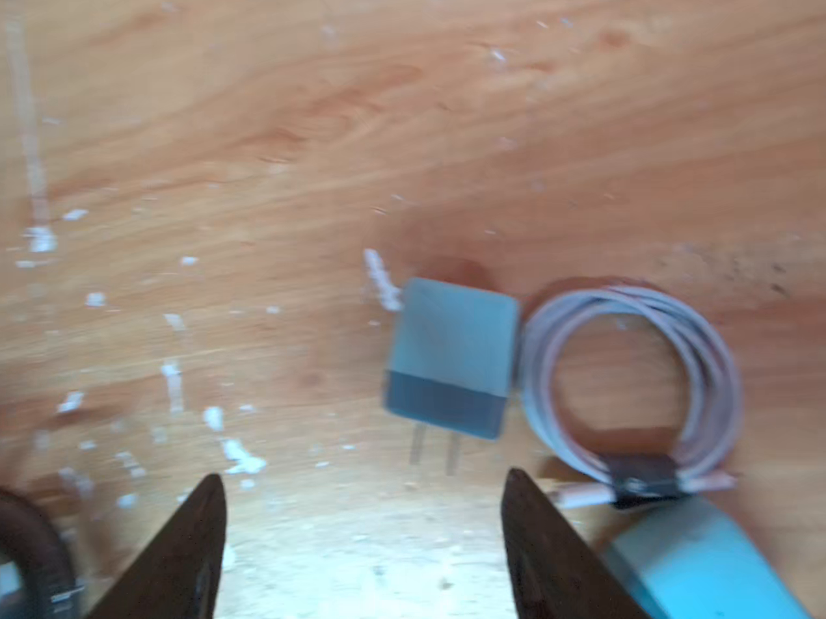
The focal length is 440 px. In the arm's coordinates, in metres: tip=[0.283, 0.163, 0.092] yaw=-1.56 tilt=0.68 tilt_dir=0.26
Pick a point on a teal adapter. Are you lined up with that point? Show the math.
Teal adapter: pixel (451, 367)
Where the gripper would land, going straight down: (410, 425)
Error right in the picture ≈ 0.017 m
Error up in the picture ≈ 0.023 m
Picture right, in the arm's axes = (cos(yaw), sin(yaw)) = (cos(-1.56), sin(-1.56)) = (0.011, -1.000)
Picture up, in the arm's axes = (-sin(yaw), cos(yaw)) = (1.000, 0.011)
Move = error right · picture right + error up · picture up = 0.017 · (0.011, -1.000) + 0.023 · (1.000, 0.011) = (0.023, -0.017) m
Goal = tip + move = (0.283, 0.163) + (0.023, -0.017) = (0.306, 0.146) m
Length of the move = √(0.023² + (-0.017)²) = 0.029 m
Lined up (within 0.02 m)? 0.029 ≥ 0.02, so no
